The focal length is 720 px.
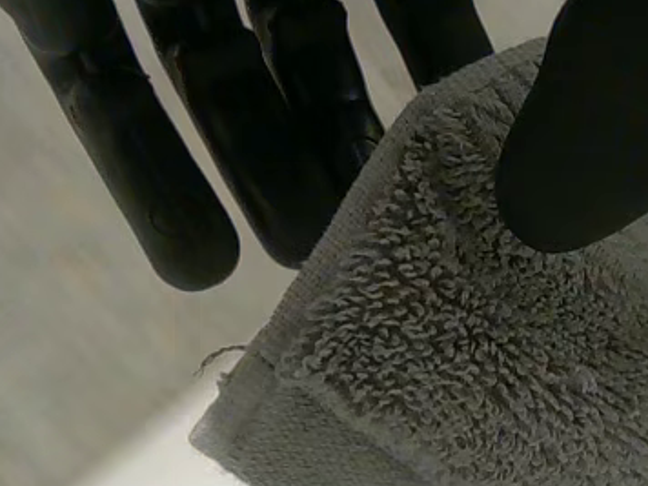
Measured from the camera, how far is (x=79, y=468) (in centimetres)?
65.2

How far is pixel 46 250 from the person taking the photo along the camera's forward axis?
616mm

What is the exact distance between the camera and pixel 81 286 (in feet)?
2.06

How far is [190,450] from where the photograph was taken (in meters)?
0.55

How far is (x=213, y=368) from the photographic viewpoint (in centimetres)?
66.3

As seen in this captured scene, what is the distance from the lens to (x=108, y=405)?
649mm

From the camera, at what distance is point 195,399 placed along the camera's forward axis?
2.082ft

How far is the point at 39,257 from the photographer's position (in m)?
0.62

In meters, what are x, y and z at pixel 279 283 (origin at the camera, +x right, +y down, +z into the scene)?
(-0.040, 0.038, 0.666)

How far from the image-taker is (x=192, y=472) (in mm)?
519
